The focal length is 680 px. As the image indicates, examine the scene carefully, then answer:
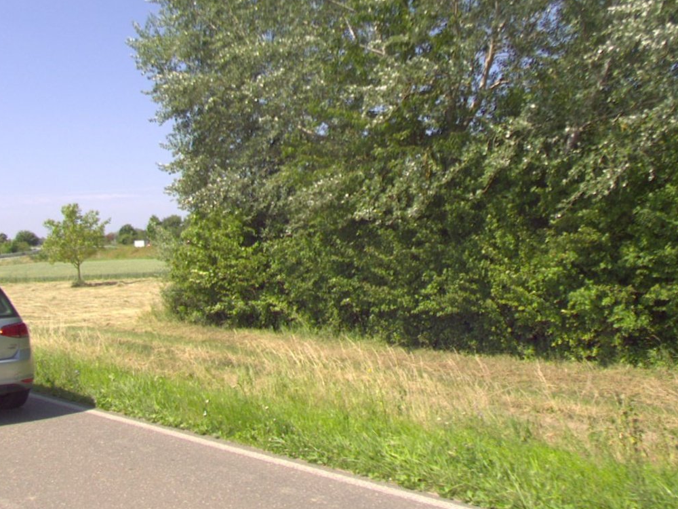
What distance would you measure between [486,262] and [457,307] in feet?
4.60

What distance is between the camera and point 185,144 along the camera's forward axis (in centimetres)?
2163

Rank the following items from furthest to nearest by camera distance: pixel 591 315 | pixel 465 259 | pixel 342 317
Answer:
pixel 342 317
pixel 465 259
pixel 591 315

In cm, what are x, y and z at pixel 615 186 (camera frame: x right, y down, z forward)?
(511, -122, 1300)

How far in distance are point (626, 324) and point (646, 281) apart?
101 cm

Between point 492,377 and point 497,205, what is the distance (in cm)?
330

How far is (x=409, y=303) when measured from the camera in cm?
1507

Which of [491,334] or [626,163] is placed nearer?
[626,163]

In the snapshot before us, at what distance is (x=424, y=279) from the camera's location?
16115 mm

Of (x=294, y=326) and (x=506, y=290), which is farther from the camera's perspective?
(x=294, y=326)

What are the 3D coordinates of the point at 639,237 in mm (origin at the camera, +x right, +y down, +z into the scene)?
(5505, -294, 12955)

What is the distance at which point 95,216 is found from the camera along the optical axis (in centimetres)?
5316

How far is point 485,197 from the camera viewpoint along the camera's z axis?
14.7m

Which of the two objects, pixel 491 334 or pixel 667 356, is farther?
pixel 491 334

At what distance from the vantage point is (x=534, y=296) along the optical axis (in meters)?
13.6

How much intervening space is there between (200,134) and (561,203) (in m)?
12.3

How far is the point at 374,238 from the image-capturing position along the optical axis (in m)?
16.3

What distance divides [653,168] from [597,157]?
140 centimetres

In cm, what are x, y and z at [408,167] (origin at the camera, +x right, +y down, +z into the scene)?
(144, -178, 1440)

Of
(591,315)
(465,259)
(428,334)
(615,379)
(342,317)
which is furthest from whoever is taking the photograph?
(342,317)

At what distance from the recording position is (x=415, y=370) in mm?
13957

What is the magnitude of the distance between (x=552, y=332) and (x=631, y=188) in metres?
3.16

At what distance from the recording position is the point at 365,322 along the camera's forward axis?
17580 mm
